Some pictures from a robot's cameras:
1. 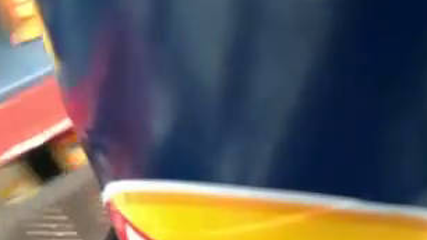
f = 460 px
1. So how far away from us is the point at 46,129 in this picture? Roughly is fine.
Estimated at 15 inches.
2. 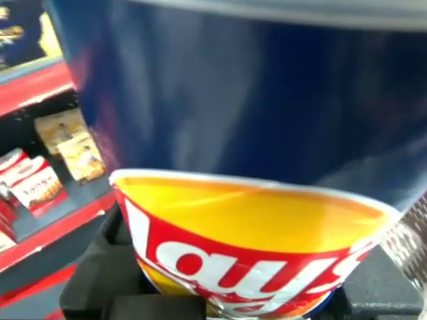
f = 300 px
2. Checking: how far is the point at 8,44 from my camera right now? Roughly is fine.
That's 17 inches.
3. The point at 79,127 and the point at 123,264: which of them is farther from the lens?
My answer is the point at 79,127.
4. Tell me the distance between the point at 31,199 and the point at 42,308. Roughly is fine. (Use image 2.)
~15 inches
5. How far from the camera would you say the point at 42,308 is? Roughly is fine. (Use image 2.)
Close to 35 inches.
